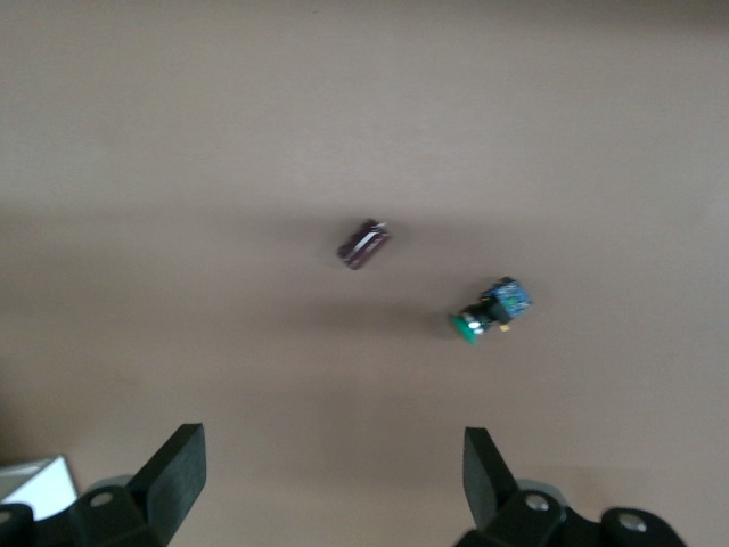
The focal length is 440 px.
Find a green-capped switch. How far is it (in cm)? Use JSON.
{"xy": [489, 313], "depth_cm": 46.5}
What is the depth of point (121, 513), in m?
0.103
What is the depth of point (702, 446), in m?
0.509
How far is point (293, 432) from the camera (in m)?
0.521
